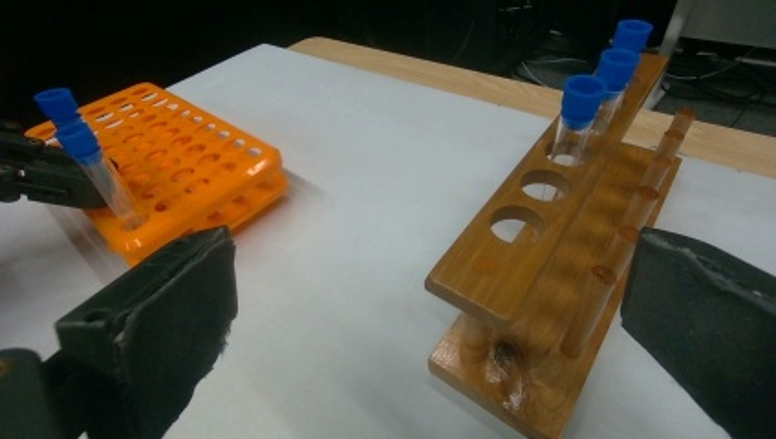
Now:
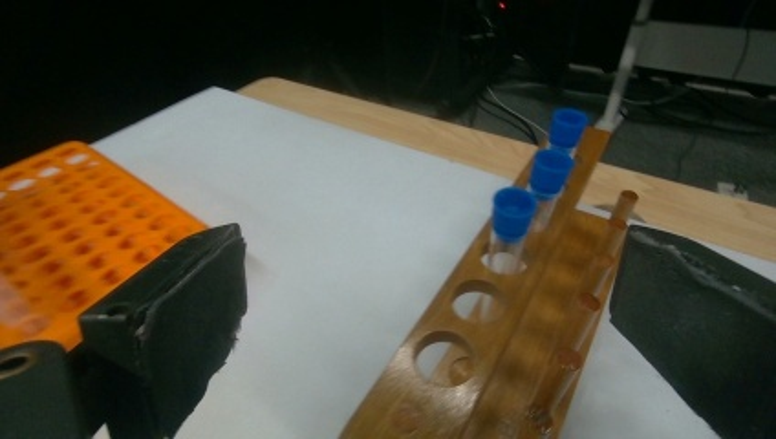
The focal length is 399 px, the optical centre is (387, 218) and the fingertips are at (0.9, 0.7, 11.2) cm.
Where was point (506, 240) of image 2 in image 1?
[574, 127]
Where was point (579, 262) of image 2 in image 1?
[628, 186]
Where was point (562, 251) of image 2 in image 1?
[612, 177]
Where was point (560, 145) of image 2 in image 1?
[626, 48]
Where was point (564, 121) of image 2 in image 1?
[629, 29]
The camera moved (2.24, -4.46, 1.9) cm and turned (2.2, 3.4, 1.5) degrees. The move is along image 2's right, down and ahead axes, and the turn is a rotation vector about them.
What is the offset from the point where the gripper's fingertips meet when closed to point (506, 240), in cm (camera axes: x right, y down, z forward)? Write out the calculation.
In image 1: (574, 127)
Lens distortion: small
Without the rotation = (574, 127) rotated by (-2.2, -3.4, -1.5) degrees = (542, 141)
Shift in y = 141 - 240 = -99 px
Pixels from centre = 141 - 218 = -77 px
Depth = (focal length * move down - pixels from centre * move ahead) / shift = (399 * (-4.46) - (-77) * 1.9) / (-99) = (-1779.54 - (-146.3)) / (-99) = -1633.24 / (-99) = 16.5 cm
Right of the camera = (x - centre x) * depth / focal length = (506 - 387) * 16.5 / 399 = 4.9 cm
Down from the camera = (y - centre y) * depth / focal length = (240 - 218) * 16.5 / 399 = 0.9 cm
From the fingertips = (right, down, depth) - fingertips = (4.9, 0.9, 16.5) - (0.9, 0.7, 11.2) = (4.0, 0.2, 5.3) cm
Is that point where the fingertips would close? no
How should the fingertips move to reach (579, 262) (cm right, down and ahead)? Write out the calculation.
In image 1: (628, 186)
Lens distortion: small
Without the rotation = (628, 186) rotated by (-2.2, -3.4, -1.5) degrees = (596, 196)
Shift in y = 196 - 262 = -66 px
Pixels from centre = 196 - 218 = -22 px
Depth = (focal length * move down - pixels from centre * move ahead) / shift = (399 * (-4.46) - (-22) * 1.9) / (-66) = (-1779.54 - (-41.8)) / (-66) = -1737.74 / (-66) = 26.3 cm
Right of the camera = (x - centre x) * depth / focal length = (579 - 387) * 26.3 / 399 = 12.7 cm
Down from the camera = (y - centre y) * depth / focal length = (262 - 218) * 26.3 / 399 = 2.9 cm
From the fingertips = (right, down, depth) - fingertips = (12.7, 2.9, 26.3) - (0.9, 0.7, 11.2) = (11.8, 2.2, 15.1) cm
Is that point where the fingertips would close? no
